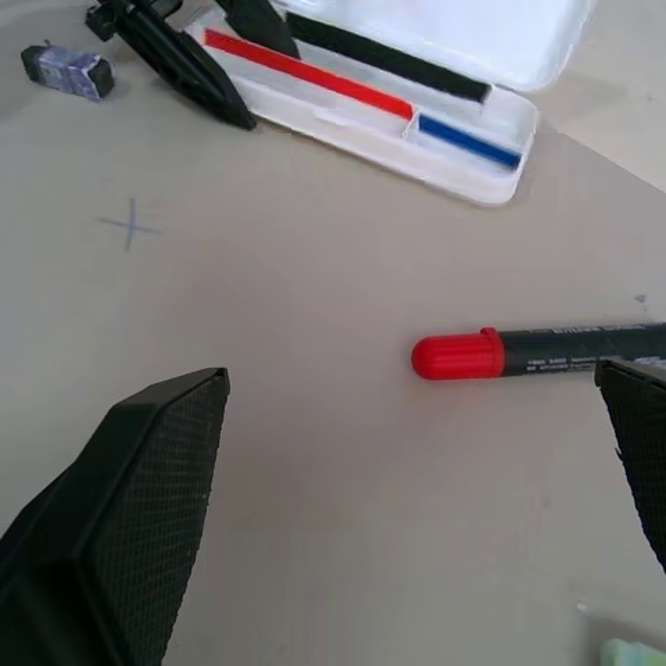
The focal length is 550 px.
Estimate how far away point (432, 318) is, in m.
0.22
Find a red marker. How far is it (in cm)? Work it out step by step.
Location: (559, 346)
Edge pixels: (558, 329), (561, 372)
Size in the image = √((561 - 558)² + (372 - 329)²) = 43 px
True size ≈ 1.7 cm
Distance from the camera = focal length · true size / size in the image = 550 · 1.7 / 43 = 21.7 cm
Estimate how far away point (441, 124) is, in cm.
28.0
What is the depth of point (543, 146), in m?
0.30
